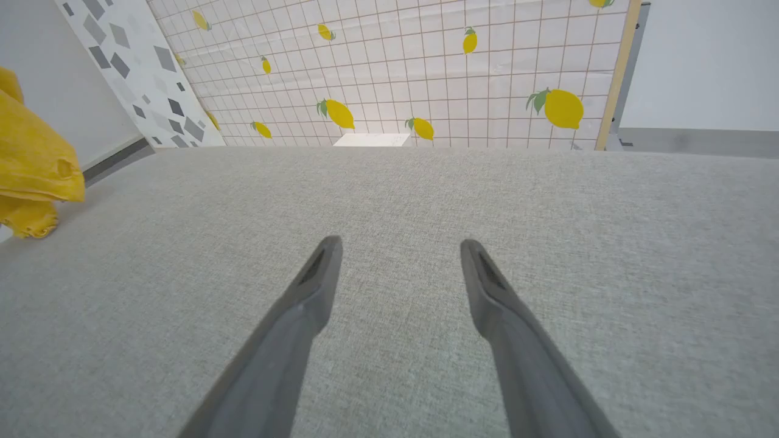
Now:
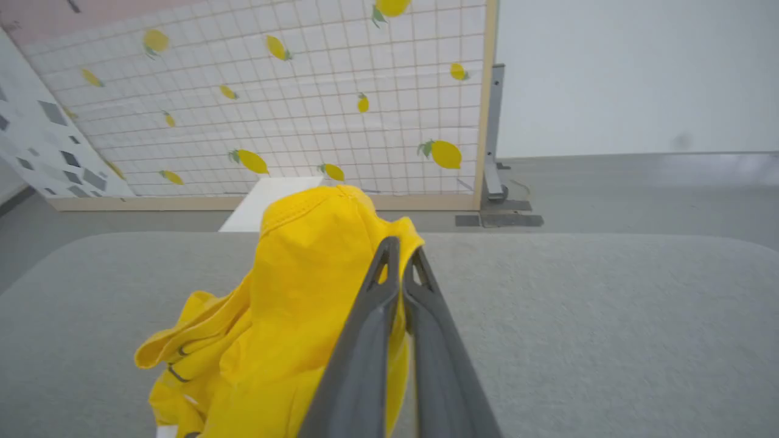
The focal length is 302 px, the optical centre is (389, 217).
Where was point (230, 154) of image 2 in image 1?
[318, 105]
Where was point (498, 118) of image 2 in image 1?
[631, 74]
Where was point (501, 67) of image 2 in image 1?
[647, 5]
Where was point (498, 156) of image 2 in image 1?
[621, 125]
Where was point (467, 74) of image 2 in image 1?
[609, 0]
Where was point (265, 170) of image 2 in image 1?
[351, 124]
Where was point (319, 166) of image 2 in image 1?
[407, 121]
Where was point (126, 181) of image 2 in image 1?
[221, 132]
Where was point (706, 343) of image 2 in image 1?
out of view
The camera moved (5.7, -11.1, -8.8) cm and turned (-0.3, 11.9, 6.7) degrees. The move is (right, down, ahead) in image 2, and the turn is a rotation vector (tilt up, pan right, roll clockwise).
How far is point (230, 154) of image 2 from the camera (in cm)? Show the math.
Match in image 1: (318, 105)
Lens distortion: small
Corrected for the turn = (318, 105) rotated by (0.3, -11.9, -6.7) degrees = (233, 108)
Disparity in y = 108 − 154 = -46 px
Pixels from centre = 108 − 217 = -109 px
Depth = (focal length × move down − pixels from centre × move ahead) / disparity = (302 × (-11.1) − (-109) × (-8.8)) / (-46) = (-3352.2 − 959.2) / (-46) = -4311.4 / (-46) = 93.7 cm
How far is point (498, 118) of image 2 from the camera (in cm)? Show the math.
Match in image 1: (631, 74)
Lens distortion: too large to triangulate
Estimated depth ≈ 89.4 cm
